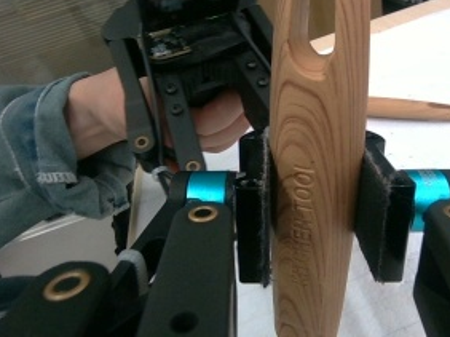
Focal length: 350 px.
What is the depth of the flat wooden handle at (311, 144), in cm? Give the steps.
True span: about 2.3 cm
Endpoints: (270, 143), (363, 146)
Span in the image = sqrt((363 - 270)^2 + (146 - 143)^2) = 93 px
Distance from the camera = focal length * true span / span in the image = 350 * 2.3 / 93 = 8.7 cm
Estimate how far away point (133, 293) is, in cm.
6.3
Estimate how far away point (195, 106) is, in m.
0.201
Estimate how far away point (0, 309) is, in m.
0.292
